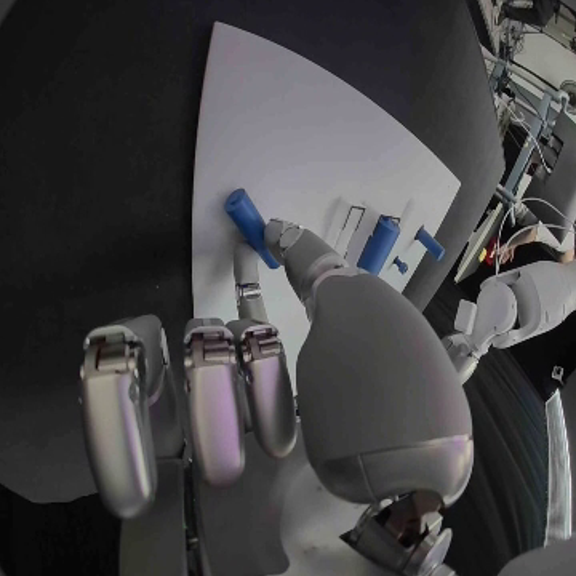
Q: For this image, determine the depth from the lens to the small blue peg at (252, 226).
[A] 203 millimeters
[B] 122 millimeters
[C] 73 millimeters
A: B
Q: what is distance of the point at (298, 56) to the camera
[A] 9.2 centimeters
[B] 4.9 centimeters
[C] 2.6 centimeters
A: A
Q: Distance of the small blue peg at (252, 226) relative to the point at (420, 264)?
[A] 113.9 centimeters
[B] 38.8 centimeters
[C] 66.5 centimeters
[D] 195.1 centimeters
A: B
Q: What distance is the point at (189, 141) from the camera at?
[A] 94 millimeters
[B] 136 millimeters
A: A
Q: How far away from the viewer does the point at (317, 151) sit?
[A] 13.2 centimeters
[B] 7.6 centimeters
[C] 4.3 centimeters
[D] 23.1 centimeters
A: A
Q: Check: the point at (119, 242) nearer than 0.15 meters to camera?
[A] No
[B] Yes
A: B
